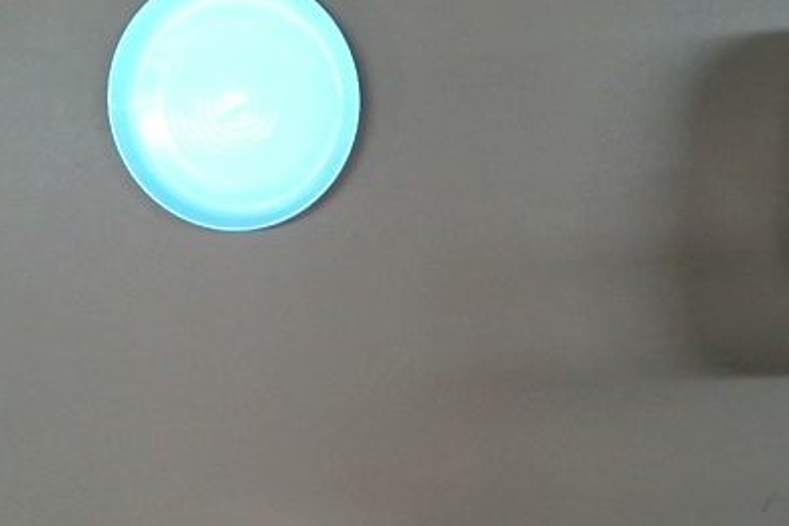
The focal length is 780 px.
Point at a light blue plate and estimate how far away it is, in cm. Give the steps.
Position in the image: (234, 86)
Edges: (108, 99), (359, 99)
Size in pixels = 359 − 108 = 251 px
Actual size ≈ 18.5 cm
Distance from the camera = focal length × actual size ÷ size in pixels = 780 × 18.5 ÷ 251 = 57.5 cm
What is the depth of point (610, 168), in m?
0.579
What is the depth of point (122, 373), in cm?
62.6
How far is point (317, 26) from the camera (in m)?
0.555
